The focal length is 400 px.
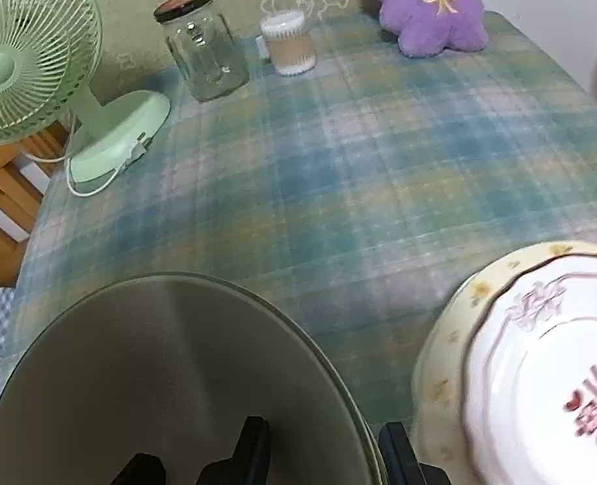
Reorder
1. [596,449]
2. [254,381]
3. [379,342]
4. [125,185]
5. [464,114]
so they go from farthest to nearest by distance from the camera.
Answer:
[125,185] > [464,114] > [379,342] > [596,449] > [254,381]

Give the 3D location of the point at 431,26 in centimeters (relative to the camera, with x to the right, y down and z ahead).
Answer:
(14.8, -26.5, 41.0)

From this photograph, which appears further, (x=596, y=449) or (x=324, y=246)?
(x=324, y=246)

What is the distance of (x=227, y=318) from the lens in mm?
95

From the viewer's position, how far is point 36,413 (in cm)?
10.2

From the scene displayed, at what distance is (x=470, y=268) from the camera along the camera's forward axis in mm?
266

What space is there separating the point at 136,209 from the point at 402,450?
0.379m

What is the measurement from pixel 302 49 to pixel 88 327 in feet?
1.433

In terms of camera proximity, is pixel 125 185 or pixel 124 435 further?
pixel 125 185

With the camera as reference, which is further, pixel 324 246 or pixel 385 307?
pixel 324 246

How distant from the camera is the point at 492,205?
0.293 m

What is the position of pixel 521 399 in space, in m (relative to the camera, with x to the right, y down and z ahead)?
(0.122, 0.080, 0.181)

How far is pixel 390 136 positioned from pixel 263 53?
230mm

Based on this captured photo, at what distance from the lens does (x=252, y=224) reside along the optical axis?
1.113ft

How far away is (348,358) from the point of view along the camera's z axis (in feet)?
0.820

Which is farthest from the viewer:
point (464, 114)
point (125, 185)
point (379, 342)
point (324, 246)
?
point (125, 185)

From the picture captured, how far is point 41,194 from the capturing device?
0.687 meters

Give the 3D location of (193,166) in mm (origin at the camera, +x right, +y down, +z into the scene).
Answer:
(-110, -84, 411)

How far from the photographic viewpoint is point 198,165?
40.9cm

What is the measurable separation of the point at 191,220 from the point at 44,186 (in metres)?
0.523

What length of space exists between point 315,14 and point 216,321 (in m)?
0.570

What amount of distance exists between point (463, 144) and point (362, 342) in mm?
210

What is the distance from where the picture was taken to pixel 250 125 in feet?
1.404
